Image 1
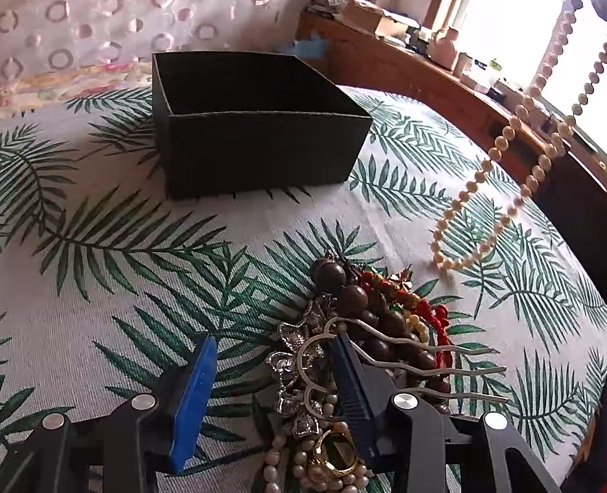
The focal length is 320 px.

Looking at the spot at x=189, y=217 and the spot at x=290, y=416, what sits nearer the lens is the spot at x=290, y=416.
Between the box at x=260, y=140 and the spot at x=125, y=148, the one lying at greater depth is the spot at x=125, y=148.
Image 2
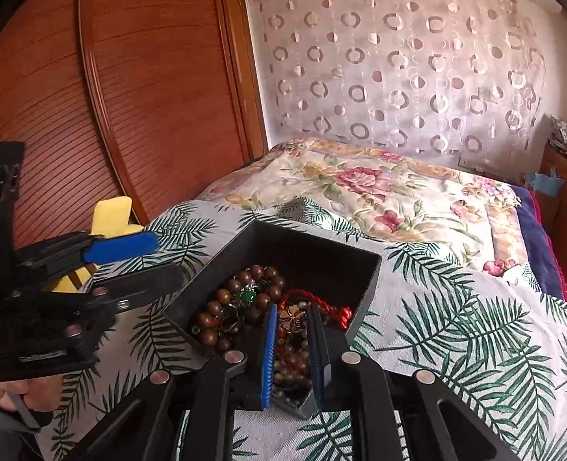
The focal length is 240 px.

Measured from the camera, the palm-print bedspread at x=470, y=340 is 15.2 cm away.
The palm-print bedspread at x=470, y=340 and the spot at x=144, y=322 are 33.6 cm apart.
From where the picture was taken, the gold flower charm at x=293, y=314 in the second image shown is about 17.5 cm away.
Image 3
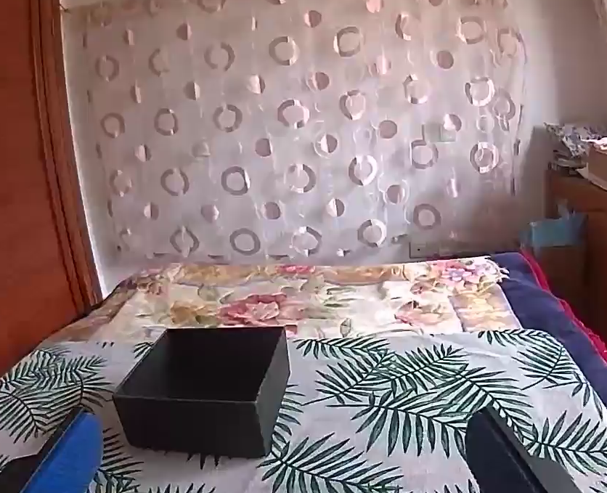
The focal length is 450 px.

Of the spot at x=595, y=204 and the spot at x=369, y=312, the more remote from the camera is the spot at x=595, y=204.
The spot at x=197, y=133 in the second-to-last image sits 101.5 cm from the camera.
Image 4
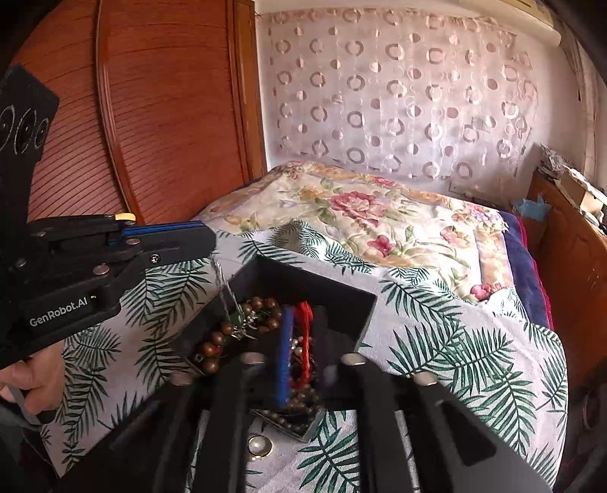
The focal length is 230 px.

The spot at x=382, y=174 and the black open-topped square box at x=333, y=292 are 192.8 cm apart.
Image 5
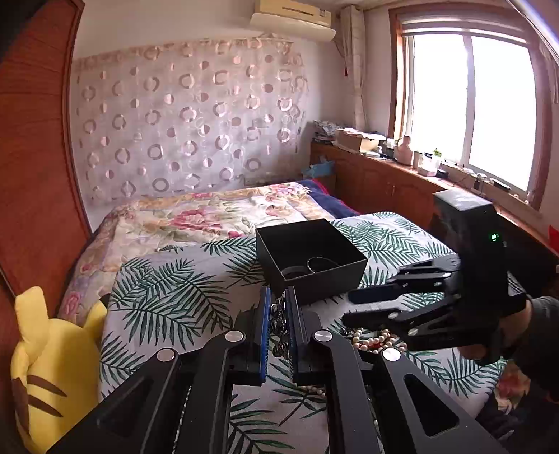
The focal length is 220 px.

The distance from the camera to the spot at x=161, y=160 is 177.2 cm.
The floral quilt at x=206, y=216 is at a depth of 116.4 cm.
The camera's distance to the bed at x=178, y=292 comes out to 29.8 cm.
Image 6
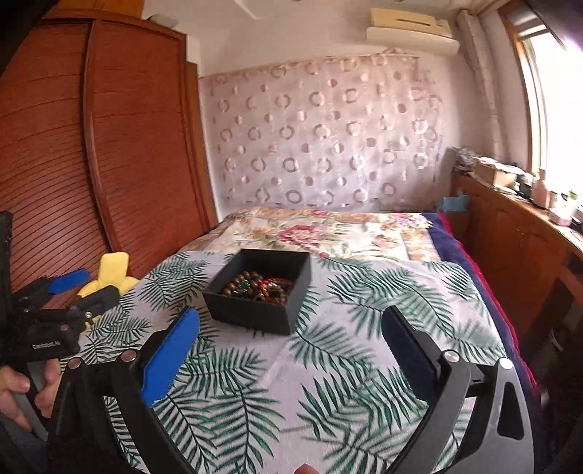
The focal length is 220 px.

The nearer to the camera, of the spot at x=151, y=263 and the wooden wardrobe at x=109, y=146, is the wooden wardrobe at x=109, y=146.
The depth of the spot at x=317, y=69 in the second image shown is 167.4 cm.
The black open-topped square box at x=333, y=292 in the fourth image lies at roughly 20.6 cm from the camera.
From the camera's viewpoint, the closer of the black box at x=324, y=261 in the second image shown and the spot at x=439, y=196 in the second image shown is the black box at x=324, y=261 in the second image shown.
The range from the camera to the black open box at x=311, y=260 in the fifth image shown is 34.8 cm.
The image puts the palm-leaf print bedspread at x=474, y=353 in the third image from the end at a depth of 18.3 cm.
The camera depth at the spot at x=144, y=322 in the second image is 22.8 cm.
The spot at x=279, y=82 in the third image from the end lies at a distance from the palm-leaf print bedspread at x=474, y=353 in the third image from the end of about 228.9 cm.
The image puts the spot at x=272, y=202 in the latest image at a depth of 231.8 cm.
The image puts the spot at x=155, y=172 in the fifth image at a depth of 179.0 cm.
